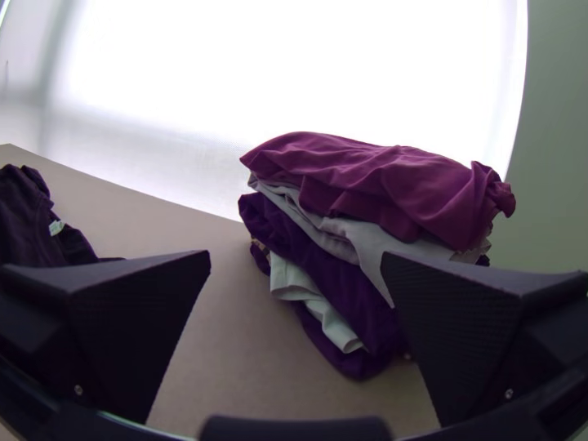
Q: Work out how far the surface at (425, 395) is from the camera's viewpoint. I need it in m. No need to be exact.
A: 0.22
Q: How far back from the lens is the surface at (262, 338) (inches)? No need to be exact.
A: 11
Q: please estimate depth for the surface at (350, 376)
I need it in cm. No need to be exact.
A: 24
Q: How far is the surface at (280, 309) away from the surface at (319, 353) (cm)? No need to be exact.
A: 8
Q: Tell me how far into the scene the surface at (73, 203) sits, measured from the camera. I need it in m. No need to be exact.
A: 0.40
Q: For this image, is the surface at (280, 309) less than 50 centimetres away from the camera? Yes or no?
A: yes
